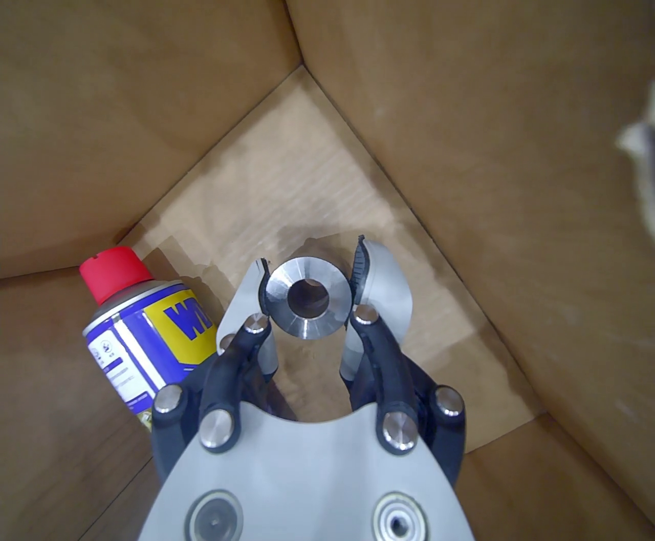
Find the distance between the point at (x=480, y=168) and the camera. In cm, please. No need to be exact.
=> approx. 6cm
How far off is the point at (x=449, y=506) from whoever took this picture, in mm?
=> approx. 45mm
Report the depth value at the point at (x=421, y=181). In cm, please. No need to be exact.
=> approx. 11cm
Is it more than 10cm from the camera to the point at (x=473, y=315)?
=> yes
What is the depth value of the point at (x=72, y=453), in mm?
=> approx. 115mm
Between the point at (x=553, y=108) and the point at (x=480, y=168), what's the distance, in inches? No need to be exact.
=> approx. 1in
